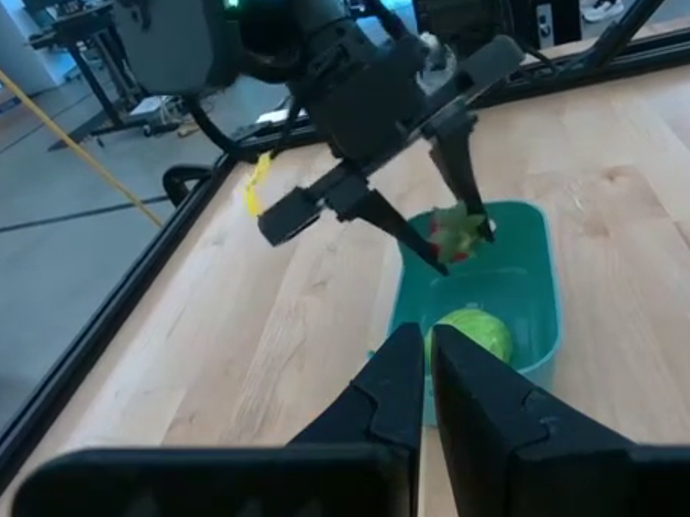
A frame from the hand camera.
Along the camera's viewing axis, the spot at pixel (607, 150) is 0.454 metres out.
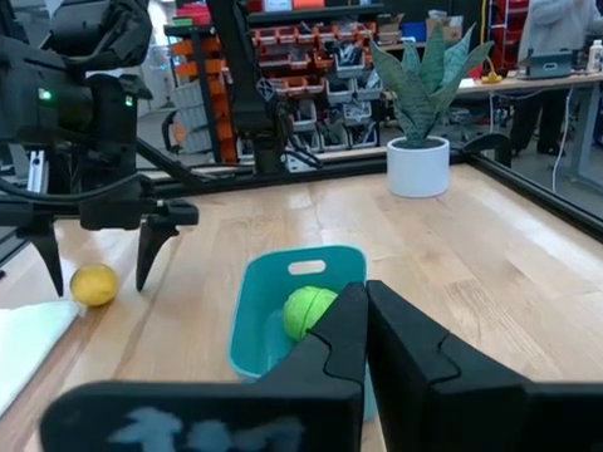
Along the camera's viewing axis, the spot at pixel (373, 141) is 2.179 metres out.
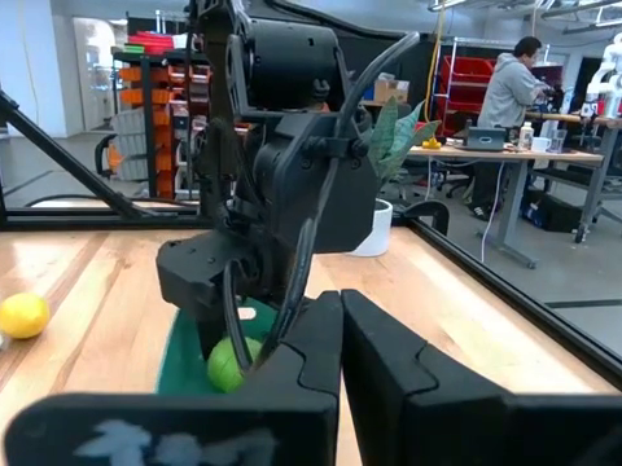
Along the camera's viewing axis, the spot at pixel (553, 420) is 0.035 metres out.
